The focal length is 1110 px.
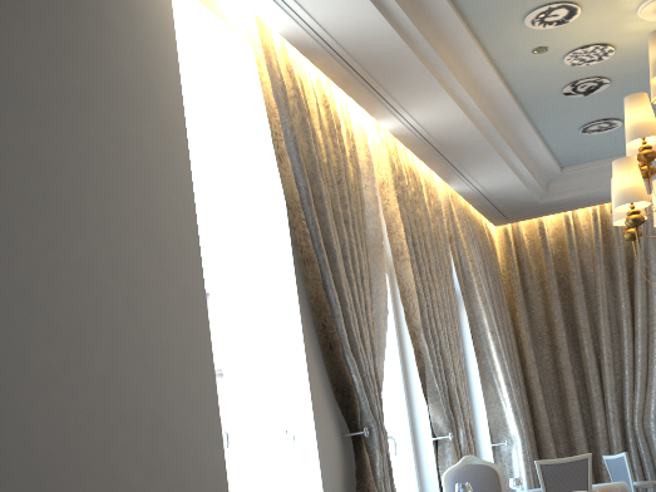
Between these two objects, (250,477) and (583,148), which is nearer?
(250,477)

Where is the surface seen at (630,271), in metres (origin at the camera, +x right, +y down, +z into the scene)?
(3.60, 0.30, 13.10)

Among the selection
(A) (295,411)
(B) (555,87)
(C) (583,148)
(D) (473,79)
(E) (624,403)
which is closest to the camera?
(A) (295,411)

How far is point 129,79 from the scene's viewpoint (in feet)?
19.1

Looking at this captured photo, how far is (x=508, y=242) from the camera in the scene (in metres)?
13.5

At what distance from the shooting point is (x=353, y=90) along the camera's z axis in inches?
340

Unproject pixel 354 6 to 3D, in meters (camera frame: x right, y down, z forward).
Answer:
(0.17, -1.51, 7.22)

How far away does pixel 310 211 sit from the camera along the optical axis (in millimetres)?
7555

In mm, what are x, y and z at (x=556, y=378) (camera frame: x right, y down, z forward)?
(2749, 1591, 13201)

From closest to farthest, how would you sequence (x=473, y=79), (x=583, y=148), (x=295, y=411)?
(x=295, y=411), (x=473, y=79), (x=583, y=148)

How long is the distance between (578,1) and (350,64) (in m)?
1.73

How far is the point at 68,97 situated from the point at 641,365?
9.02 m

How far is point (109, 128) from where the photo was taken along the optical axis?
18.1 ft

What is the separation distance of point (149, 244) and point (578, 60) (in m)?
4.94

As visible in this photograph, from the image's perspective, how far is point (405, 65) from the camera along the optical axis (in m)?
8.27

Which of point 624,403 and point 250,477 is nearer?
point 250,477

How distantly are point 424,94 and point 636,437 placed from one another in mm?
5607

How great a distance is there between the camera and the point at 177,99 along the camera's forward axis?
20.7 feet

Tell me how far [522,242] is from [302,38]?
21.8ft

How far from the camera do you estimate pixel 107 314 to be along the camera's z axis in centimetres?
511

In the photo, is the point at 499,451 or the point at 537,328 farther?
the point at 537,328

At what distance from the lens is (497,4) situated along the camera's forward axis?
806 cm

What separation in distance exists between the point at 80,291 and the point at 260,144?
2967 millimetres
